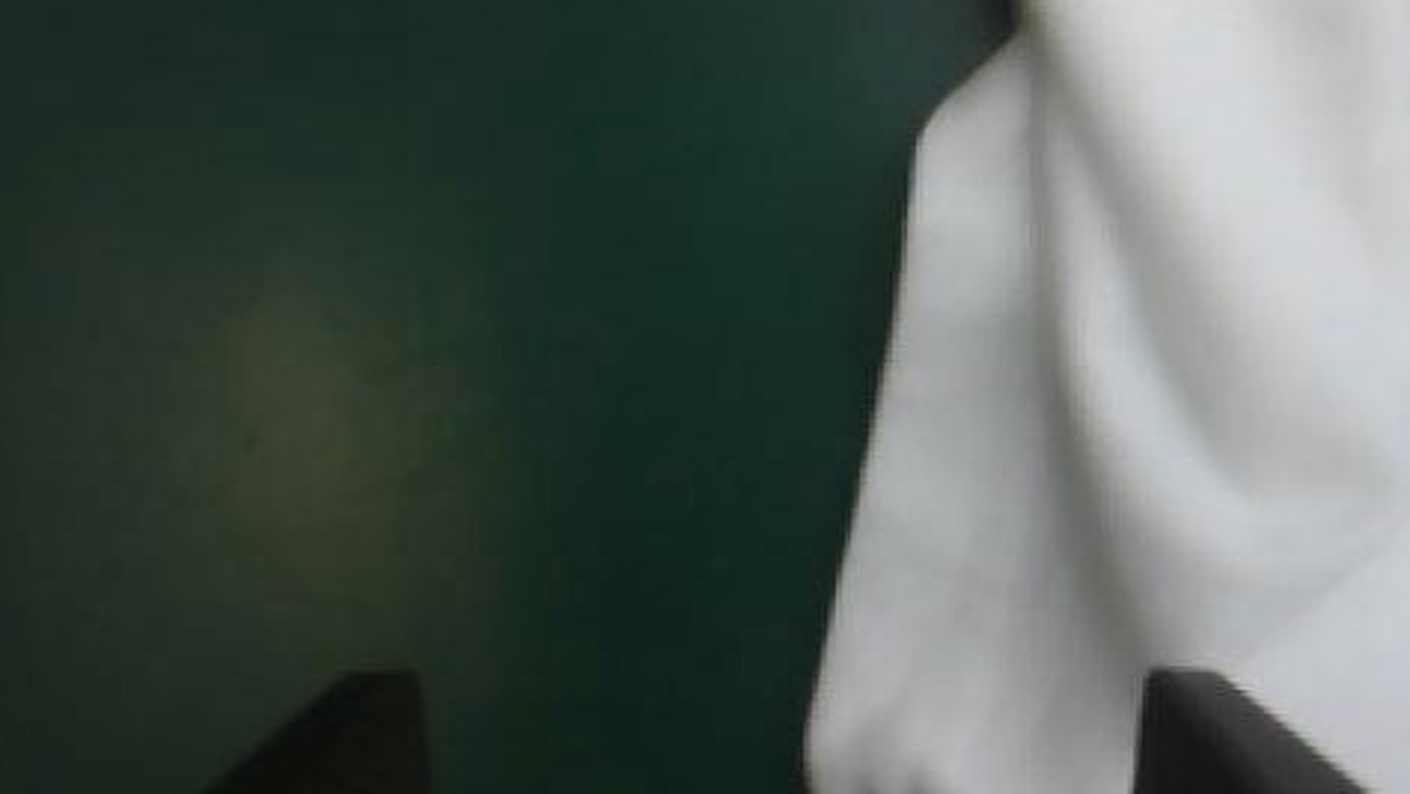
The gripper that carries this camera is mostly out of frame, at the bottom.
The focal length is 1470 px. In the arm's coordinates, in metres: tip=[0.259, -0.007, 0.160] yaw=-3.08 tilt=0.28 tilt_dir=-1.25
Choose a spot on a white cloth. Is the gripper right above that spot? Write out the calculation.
White cloth: pixel (1313, 379)
Spot straight below the gripper: (827, 570)
Gap right in the image ~ 0.059 m
Gap up in the image ~ 0.025 m
Image right, in the arm's axes = (cos(yaw), sin(yaw)) = (cos(-3.08), sin(-3.08)) = (-0.998, -0.062)
Image up, in the arm's axes = (-sin(yaw), cos(yaw)) = (0.062, -0.998)
Move = gap right * image right + gap up * image up = 0.059 * (-0.998, -0.062) + 0.025 * (0.062, -0.998) = (-0.057, -0.029) m
Goal = tip + move = (0.259, -0.007) + (-0.057, -0.029) = (0.202, -0.036) m
Distance to move = sqrt((-0.057)**2 + (-0.029)**2) = 0.064 m
Lined up (within 0.02 m)? 0.064 >= 0.02, so no
